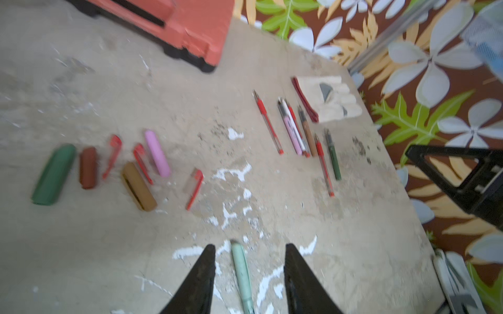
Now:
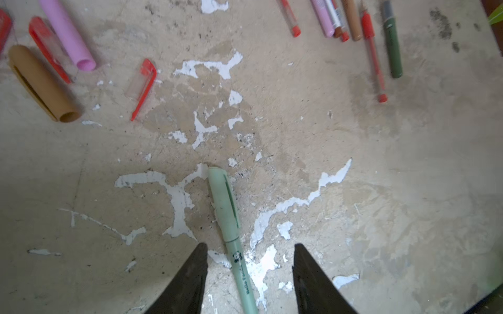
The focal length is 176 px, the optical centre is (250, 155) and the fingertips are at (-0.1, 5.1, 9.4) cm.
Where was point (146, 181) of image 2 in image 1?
[192, 254]
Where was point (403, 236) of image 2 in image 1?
[353, 294]
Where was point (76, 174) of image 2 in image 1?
[148, 249]
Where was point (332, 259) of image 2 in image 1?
out of view
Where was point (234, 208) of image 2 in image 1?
[248, 273]
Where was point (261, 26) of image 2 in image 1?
[261, 147]
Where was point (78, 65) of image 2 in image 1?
[160, 172]
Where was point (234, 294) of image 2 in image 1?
out of view
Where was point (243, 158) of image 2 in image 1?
[252, 236]
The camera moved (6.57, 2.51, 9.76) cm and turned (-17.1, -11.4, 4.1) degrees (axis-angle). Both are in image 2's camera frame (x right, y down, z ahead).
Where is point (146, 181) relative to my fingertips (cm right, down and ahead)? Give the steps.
In image 1: (192, 254)
Lens distortion: small
With the camera's turn undone = (192, 254) rotated by (17.1, 11.4, -4.1) degrees = (238, 193)
Shift in x = 238 - 146 = 92 px
Pixels from centre = 238 - 250 = -12 px
Depth = (focal length * move right - pixels from centre * move ahead) / shift = (176 * 6.57 - (-12) * 9.76) / 92 = (1156.32 - (-117.12)) / 92 = 1273.44 / 92 = 13.8 cm
Right of the camera ≈ -8.1 cm
Down from the camera ≈ 1.9 cm
From the fingertips = (right, down, depth) - fingertips = (-8.1, 1.9, 13.8) - (-0.1, 5.1, 9.4) = (-8.0, -3.2, 4.4) cm
Between the fingers? no
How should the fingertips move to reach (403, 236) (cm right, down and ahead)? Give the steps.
In image 1: (353, 294)
Lens distortion: small, but non-square pixels can throw off triangulation
Depth ≈ 20.4 cm
Right of the camera ≈ 17.8 cm
Down from the camera ≈ 8.8 cm
From the fingertips = (right, down, depth) - fingertips = (17.8, 8.8, 20.4) - (-0.1, 5.1, 9.4) = (17.9, 3.7, 11.0) cm
Between the fingers? no
